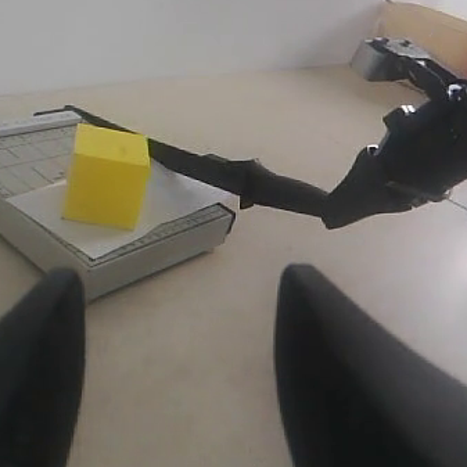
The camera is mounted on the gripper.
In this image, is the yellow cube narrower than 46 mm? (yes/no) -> no
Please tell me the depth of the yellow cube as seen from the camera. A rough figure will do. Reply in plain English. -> Close to 521 mm.
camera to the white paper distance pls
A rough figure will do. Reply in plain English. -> It's about 617 mm away.
